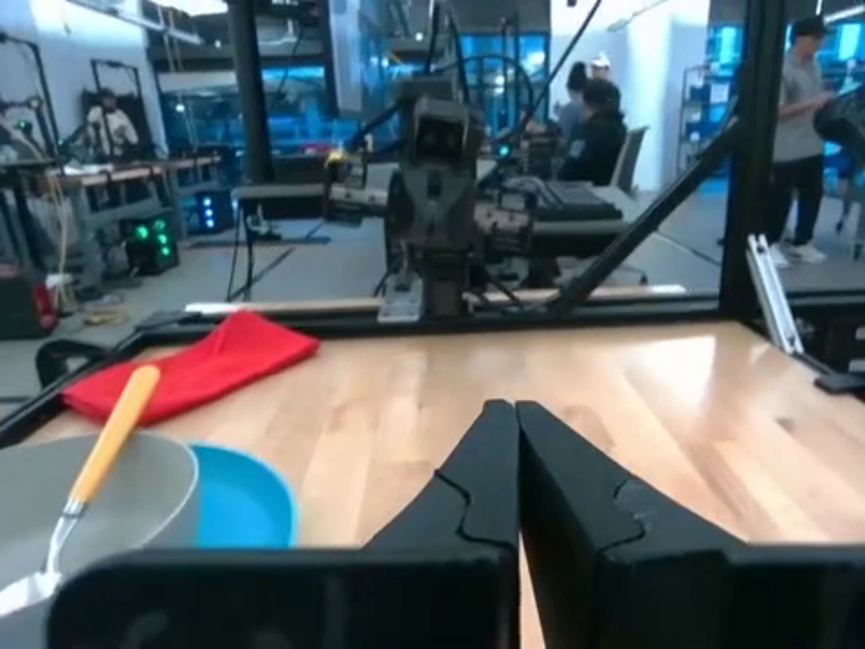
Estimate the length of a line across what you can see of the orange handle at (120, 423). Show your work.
Actual span ~ 9.3 cm
Edges: (78, 502), (152, 366)
Span in pixels = sqrt((152 - 78)**2 + (502 - 366)**2) = 155 px
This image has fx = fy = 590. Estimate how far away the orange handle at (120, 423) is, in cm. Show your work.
Depth = focal length * actual span / span in pixels = 590 * 9.3 / 155 = 35.4 cm
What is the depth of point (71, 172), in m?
4.42
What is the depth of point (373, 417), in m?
0.52
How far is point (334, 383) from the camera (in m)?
0.59
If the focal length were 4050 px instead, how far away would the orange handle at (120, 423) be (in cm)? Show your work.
Depth = focal length * actual span / span in pixels = 4050 * 9.3 / 155 = 243.0 cm
